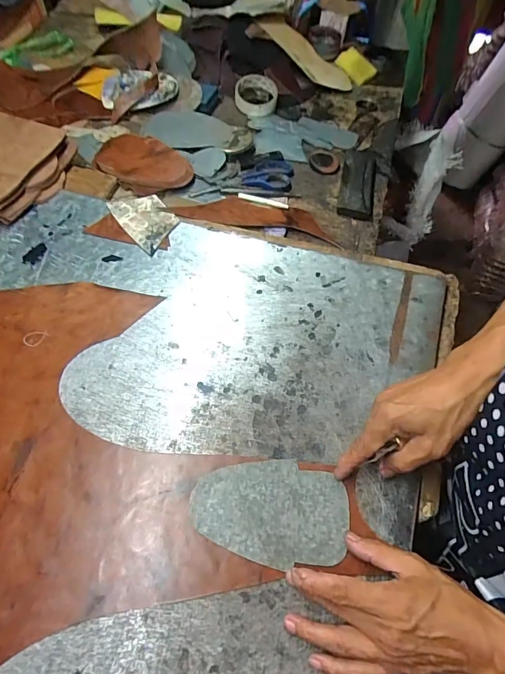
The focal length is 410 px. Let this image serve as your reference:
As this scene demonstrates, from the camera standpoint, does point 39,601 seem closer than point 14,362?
Yes

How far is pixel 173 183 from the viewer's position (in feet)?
2.18

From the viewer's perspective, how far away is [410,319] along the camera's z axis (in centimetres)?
50.6

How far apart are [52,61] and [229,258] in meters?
0.73

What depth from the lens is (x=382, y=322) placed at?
0.51m

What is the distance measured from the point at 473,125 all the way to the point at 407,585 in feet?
6.77

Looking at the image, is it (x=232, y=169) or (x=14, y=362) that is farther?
(x=232, y=169)

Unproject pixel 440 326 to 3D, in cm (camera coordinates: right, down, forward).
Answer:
(23.1, -1.3, 49.9)

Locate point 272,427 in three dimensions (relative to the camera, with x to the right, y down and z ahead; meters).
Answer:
(0.022, 0.099, 0.446)

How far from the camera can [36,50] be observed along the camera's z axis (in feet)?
2.94

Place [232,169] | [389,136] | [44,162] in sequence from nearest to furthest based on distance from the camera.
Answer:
[44,162] < [232,169] < [389,136]

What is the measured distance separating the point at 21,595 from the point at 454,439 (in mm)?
405

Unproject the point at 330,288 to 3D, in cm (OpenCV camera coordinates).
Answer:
(10.3, -6.5, 53.6)

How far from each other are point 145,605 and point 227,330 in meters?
0.29

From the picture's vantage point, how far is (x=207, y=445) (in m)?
0.43

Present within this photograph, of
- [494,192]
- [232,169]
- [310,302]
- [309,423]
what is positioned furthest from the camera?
[494,192]

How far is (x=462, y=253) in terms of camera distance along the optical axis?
1868 millimetres

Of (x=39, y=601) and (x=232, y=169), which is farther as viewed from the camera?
(x=232, y=169)

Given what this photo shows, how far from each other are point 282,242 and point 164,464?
34.0 centimetres

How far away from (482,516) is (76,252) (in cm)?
56.5

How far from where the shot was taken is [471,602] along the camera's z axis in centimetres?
32.0

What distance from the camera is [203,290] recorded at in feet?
1.77

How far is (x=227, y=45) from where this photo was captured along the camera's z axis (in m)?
0.85
